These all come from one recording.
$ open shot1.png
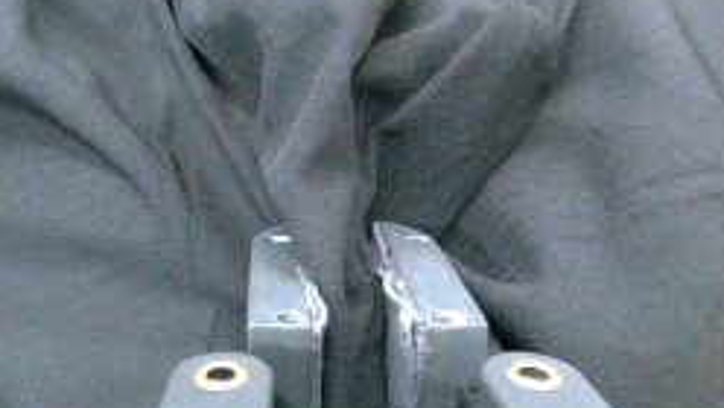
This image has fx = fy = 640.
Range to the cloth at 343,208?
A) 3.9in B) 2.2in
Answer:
A) 3.9in
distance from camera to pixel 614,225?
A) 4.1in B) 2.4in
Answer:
A) 4.1in
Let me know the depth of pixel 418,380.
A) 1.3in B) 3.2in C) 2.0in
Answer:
B) 3.2in
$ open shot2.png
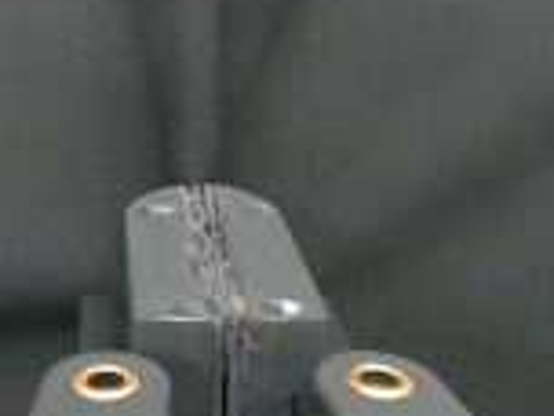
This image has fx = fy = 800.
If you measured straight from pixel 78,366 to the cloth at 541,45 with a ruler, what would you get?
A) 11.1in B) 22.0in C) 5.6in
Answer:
C) 5.6in
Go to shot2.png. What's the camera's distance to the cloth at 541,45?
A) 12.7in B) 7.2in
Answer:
B) 7.2in
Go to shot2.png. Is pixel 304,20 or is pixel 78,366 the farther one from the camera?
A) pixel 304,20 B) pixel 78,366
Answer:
A) pixel 304,20
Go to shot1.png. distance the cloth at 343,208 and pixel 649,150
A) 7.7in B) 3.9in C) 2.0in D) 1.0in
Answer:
C) 2.0in
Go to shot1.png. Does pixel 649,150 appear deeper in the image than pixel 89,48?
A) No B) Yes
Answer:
A) No
